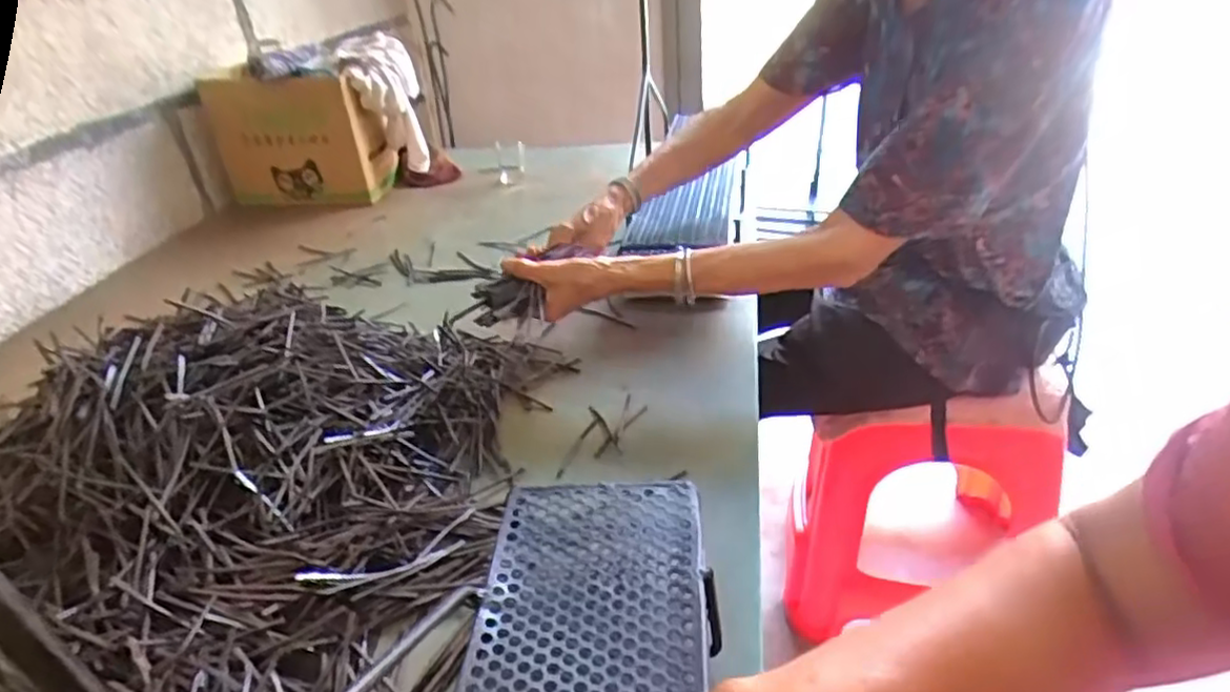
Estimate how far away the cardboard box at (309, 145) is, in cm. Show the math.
Edges: (218, 152), (397, 152)
Real size ≈ 34.8 cm
Size in pixels = 397 − 218 = 179 px
Focal length ≈ 720 px
Depth = focal length × real size / size in pixels = 720 × 34.8 / 179 = 140.0 cm
